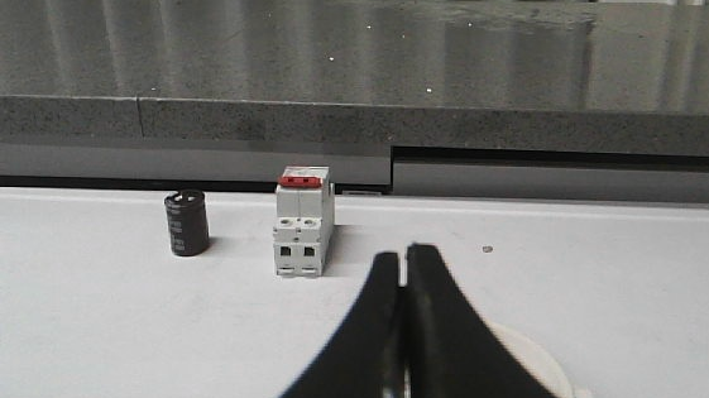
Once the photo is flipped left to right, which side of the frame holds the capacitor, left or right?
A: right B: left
A
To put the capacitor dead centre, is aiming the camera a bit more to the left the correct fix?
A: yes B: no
A
